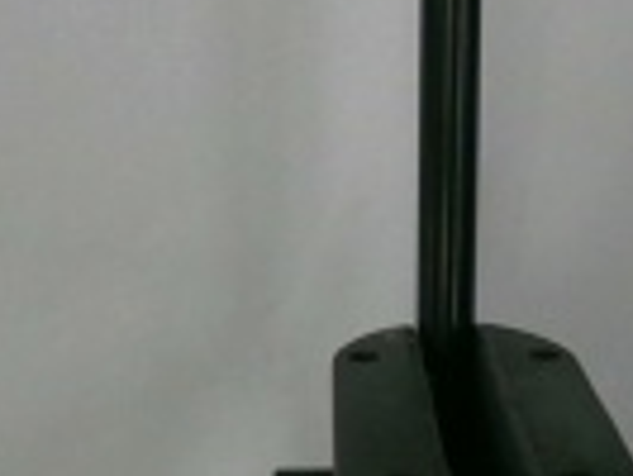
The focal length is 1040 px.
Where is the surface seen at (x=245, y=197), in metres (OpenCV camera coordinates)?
(-0.009, -0.005, 0.130)

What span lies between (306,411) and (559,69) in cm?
5.3

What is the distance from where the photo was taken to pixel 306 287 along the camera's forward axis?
13.1 cm

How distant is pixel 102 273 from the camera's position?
13.1cm

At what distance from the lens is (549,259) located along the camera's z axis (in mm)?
131

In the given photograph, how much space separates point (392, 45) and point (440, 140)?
0.04 meters

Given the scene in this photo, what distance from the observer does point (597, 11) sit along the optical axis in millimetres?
130

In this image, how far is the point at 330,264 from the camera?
131 mm

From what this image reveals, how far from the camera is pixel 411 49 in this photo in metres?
0.13

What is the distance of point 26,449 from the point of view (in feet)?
0.43

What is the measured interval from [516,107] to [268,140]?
3.1 centimetres

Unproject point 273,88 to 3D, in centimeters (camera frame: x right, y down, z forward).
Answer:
(-0.5, -1.8, 13.0)

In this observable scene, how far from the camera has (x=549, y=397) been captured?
0.09 m

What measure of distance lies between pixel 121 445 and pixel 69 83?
4.5 cm

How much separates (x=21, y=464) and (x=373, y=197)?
2.22 inches

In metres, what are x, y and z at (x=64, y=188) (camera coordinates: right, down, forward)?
(-0.031, -0.006, 0.130)

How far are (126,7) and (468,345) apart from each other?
0.06 meters

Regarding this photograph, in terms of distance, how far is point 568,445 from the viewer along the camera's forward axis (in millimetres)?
78
